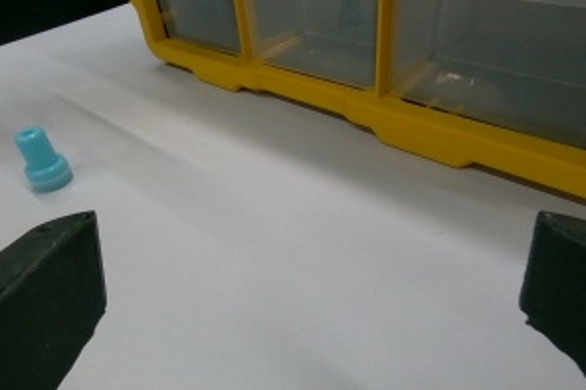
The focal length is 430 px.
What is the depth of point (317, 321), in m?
0.17
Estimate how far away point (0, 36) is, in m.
0.62
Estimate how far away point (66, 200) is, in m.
0.26
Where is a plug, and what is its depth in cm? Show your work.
Location: (40, 159)
Opposite edges: (33, 128), (54, 190)
Apparent size = √((54 - 33)² + (190 - 128)²) = 65 px
Actual size ≈ 3.9 cm
Depth = focal length × actual size / apparent size = 430 × 3.9 / 65 = 25.8 cm
